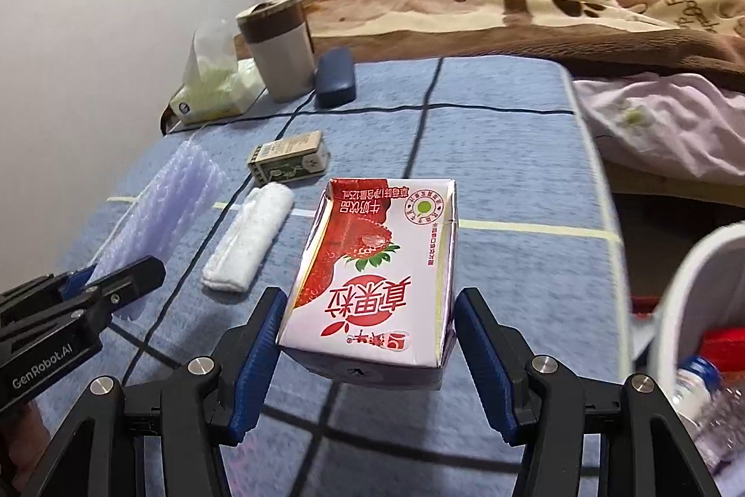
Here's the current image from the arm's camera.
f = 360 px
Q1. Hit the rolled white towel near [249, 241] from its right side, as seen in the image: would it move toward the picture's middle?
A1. No

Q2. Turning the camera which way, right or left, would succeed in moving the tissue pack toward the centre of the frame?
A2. Left

